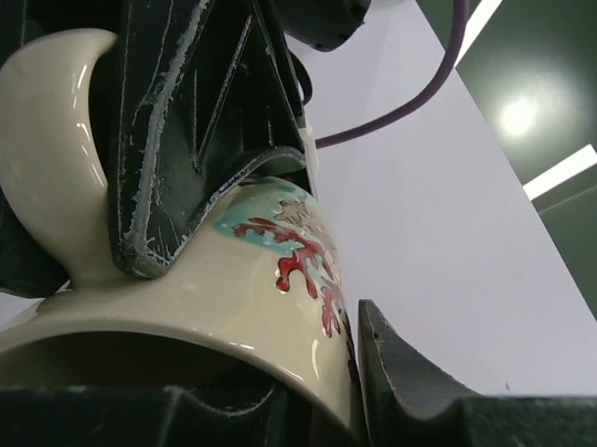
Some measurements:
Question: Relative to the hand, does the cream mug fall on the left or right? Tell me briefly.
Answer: To reach the cream mug, the hand has to go left.

